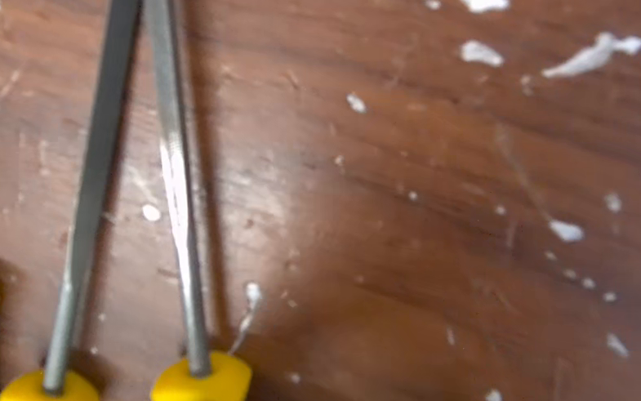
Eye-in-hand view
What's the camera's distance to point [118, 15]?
About 9.2 centimetres
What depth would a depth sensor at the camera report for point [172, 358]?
About 11.2 centimetres
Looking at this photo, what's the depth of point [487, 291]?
About 9.7 centimetres
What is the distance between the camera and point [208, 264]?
About 10.4 centimetres
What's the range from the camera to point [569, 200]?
About 9.1 centimetres
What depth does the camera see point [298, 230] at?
About 9.9 centimetres
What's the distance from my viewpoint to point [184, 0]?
About 9.0 centimetres
